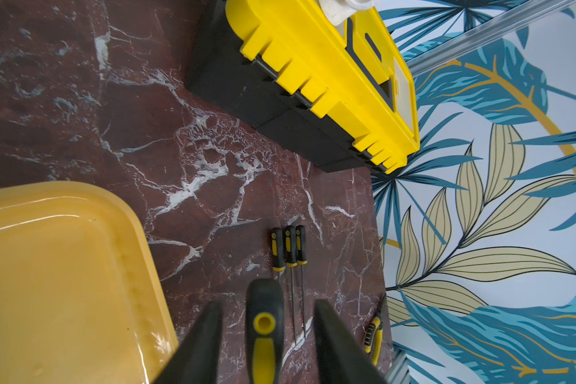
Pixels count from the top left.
**Question:** In the photo, does the yellow lid near (49, 261) appear to the left of the hand?
**Answer:** Yes.

**Question:** Project the fingertip-to-yellow lid near (49, 261) vector onto the approach axis: how long is it in mm?
**Answer:** 75 mm.

